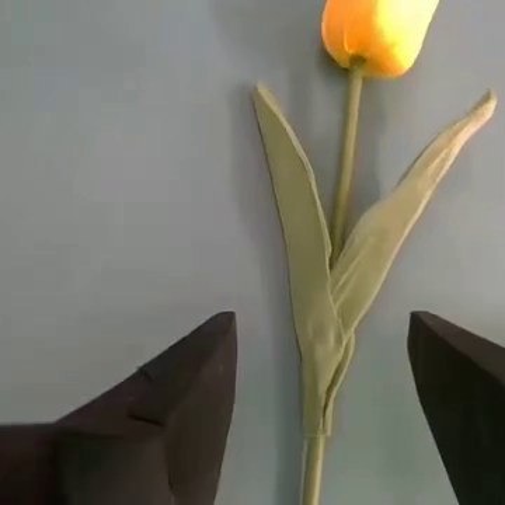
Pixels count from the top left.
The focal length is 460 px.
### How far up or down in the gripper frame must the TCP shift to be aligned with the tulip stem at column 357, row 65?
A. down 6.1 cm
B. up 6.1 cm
B

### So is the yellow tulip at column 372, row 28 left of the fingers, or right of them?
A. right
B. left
A

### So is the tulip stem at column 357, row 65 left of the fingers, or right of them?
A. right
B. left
A

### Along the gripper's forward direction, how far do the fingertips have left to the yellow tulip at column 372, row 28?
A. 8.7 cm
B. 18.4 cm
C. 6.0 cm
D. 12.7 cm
C

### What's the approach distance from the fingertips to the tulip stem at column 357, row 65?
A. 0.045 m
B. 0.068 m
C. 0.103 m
B

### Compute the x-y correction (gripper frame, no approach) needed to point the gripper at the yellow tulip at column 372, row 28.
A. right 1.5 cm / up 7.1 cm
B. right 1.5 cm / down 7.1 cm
A

